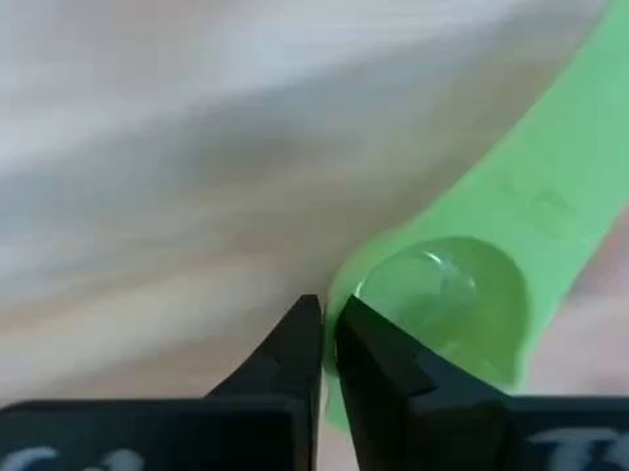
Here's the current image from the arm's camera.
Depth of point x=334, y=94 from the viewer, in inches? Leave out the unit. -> 4.2
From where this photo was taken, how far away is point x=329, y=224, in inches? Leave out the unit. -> 4.5
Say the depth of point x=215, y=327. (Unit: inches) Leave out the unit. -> 4.5
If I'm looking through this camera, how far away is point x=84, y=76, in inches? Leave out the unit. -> 3.8
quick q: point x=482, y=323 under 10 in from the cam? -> Yes.
